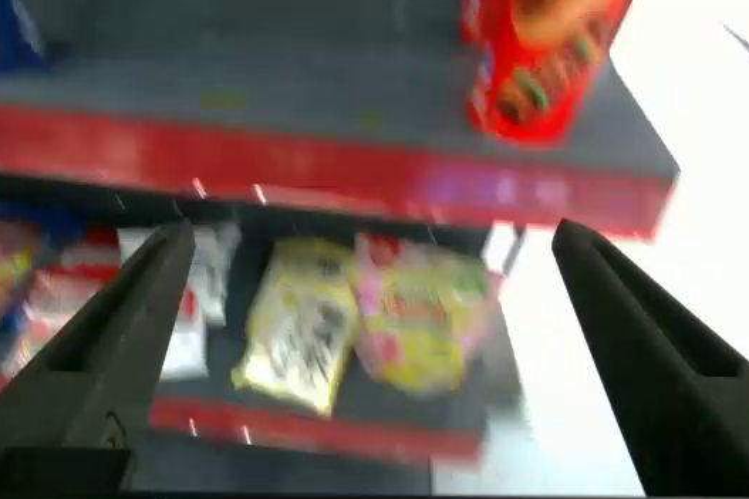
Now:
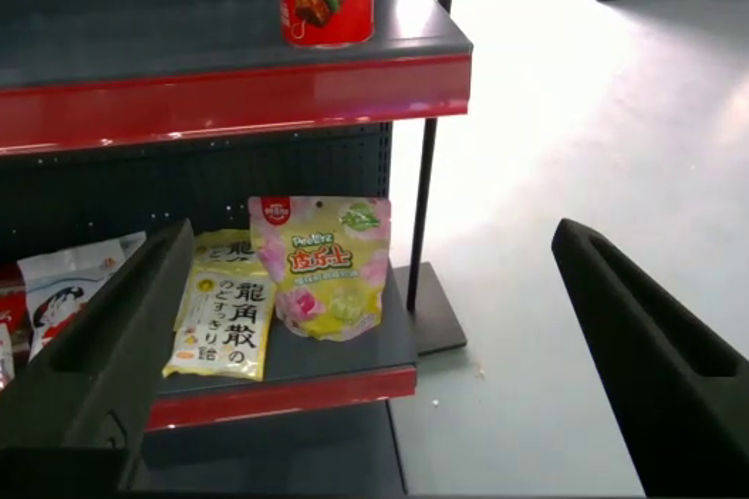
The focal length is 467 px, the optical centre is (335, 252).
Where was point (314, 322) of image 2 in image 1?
[394, 370]
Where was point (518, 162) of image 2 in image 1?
hidden
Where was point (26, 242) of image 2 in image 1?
[129, 212]
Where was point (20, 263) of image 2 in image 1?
[119, 231]
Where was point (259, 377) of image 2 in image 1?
[328, 412]
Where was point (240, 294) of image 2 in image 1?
[322, 320]
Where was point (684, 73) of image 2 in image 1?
out of view
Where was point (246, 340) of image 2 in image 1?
[320, 369]
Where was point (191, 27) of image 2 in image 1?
[367, 81]
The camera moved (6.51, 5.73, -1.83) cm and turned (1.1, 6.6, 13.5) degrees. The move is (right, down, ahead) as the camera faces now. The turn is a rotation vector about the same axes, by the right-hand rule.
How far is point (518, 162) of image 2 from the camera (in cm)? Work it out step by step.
In image 1: hidden, so can't triangulate
Depth by eye ~ 172.5 cm
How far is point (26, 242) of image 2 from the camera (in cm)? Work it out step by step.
In image 1: (129, 212)
Lens distortion: small
With the camera's turn undone = (129, 212) rotated by (-1.1, -6.6, -13.5) degrees = (59, 277)
Disparity in y = 277 - 242 = 35 px
Pixels from centre = 277 - 252 = 25 px
Depth = (focal length * move down - pixels from centre * move ahead) / disparity = (467 * 5.73 - 25 * (-1.83)) / 35 = (2675.91 - (-45.75)) / 35 = 2721.66 / 35 = 77.8 cm
